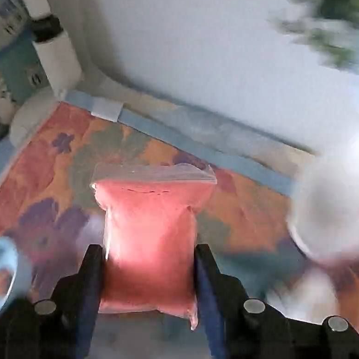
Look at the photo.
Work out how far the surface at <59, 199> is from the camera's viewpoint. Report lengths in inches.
11.9 inches
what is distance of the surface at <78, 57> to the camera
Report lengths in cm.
35.4 centimeters
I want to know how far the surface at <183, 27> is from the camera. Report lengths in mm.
291 millimeters
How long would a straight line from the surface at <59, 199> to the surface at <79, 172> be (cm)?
3.9 centimeters
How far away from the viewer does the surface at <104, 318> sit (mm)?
232 millimeters
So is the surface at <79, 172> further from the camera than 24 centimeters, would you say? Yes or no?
yes
